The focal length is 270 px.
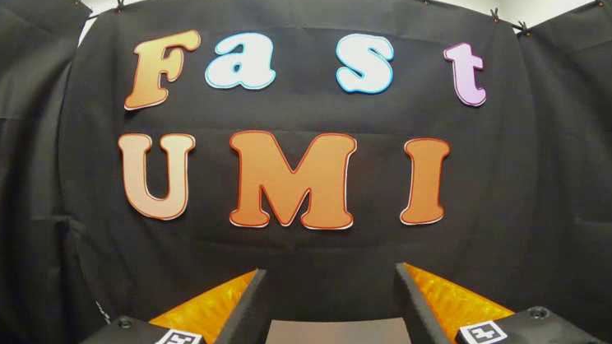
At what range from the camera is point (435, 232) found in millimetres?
751

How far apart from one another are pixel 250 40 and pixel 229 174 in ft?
1.596

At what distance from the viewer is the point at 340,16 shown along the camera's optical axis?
0.745m

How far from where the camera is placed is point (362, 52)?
742mm

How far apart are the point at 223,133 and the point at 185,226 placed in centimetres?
35.0

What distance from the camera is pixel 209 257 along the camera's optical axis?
75.7 cm

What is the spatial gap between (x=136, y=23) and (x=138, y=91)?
38.2cm

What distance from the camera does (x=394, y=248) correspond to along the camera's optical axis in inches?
29.60

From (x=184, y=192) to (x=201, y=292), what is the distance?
1.318 ft

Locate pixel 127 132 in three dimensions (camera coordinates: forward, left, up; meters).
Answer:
(0.742, 0.612, 0.143)

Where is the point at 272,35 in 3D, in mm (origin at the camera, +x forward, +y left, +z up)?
(743, 117, 498)

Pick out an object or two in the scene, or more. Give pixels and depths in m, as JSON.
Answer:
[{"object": "black cloth wall", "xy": [305, 244], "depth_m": 0.751}]

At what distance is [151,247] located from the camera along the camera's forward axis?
2.501ft

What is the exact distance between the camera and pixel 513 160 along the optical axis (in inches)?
29.70

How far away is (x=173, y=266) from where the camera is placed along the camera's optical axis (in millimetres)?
764
